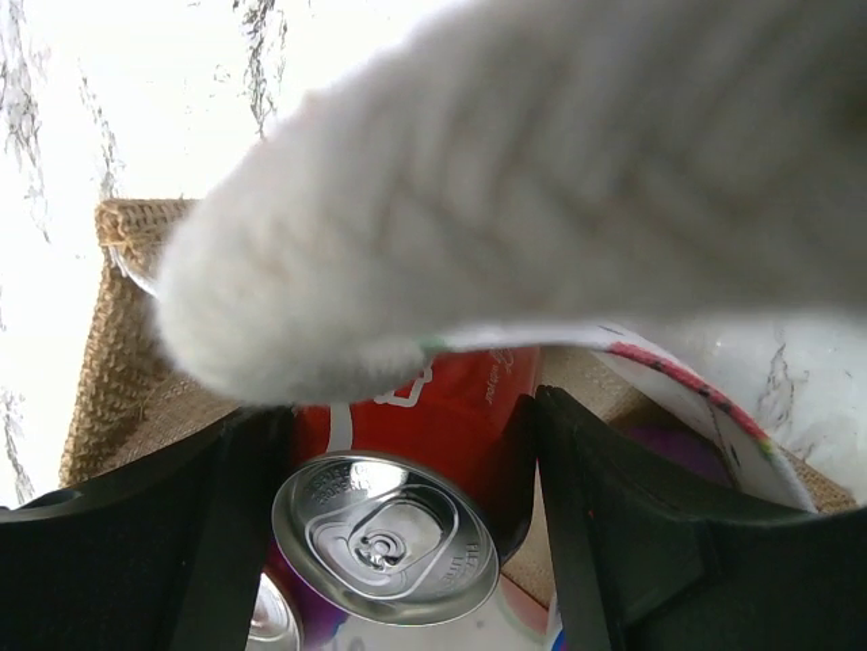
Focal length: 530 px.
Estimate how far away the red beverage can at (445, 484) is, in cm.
12.2
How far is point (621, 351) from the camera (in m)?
0.21
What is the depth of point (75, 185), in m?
0.28
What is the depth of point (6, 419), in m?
0.35
